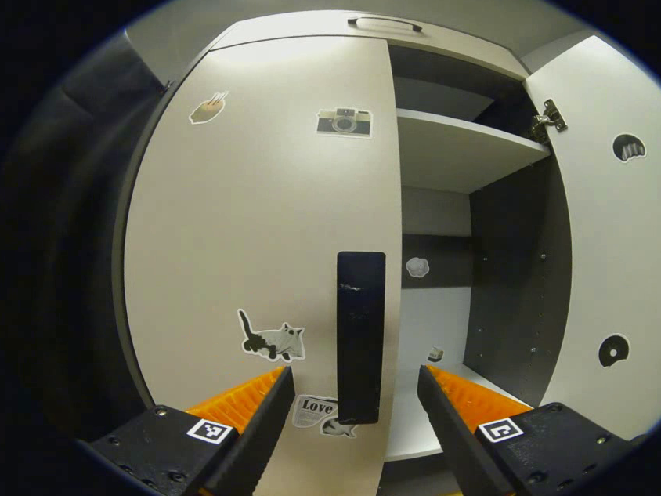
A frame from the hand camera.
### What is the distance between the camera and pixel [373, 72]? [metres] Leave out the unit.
0.190

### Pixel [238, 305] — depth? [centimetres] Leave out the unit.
17.5

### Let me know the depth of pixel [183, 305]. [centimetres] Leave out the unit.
17.5

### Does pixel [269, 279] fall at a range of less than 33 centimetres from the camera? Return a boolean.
true

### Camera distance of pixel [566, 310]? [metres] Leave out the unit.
0.210

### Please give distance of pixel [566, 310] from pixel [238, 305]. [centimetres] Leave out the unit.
38.4

